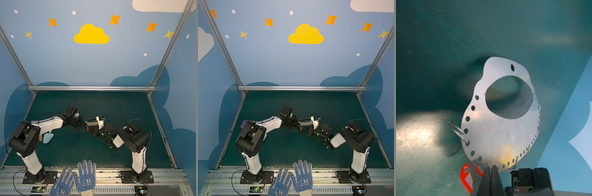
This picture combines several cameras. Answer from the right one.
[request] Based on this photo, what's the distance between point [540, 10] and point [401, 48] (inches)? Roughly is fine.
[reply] 6
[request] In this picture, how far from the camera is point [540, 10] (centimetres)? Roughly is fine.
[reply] 16
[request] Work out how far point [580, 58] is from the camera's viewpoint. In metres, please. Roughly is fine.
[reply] 0.40
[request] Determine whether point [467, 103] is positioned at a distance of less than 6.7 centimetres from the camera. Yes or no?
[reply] no
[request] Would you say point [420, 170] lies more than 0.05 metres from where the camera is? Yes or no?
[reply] yes
